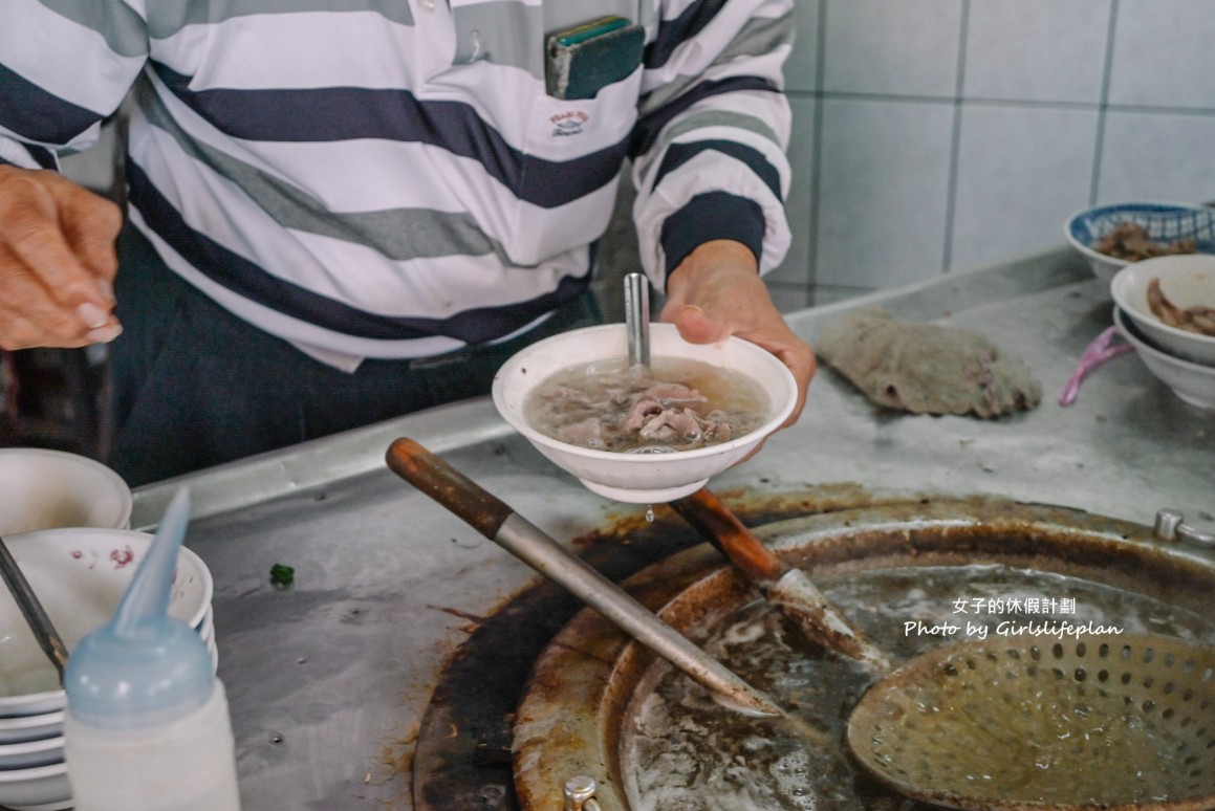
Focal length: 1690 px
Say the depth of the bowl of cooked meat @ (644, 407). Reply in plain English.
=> The camera is separated from the bowl of cooked meat @ (644, 407) by 92.0 cm.
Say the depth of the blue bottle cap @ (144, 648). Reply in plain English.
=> The camera is separated from the blue bottle cap @ (144, 648) by 62.8 cm.
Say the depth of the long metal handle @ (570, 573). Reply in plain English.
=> The camera is separated from the long metal handle @ (570, 573) by 88.2 cm.
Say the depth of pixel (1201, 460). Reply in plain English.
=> The camera is separated from pixel (1201, 460) by 106.7 cm.
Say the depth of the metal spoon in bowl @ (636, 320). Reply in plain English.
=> The camera is separated from the metal spoon in bowl @ (636, 320) by 97.1 cm.
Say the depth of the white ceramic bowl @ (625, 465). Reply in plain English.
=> The camera is separated from the white ceramic bowl @ (625, 465) by 86.0 cm.
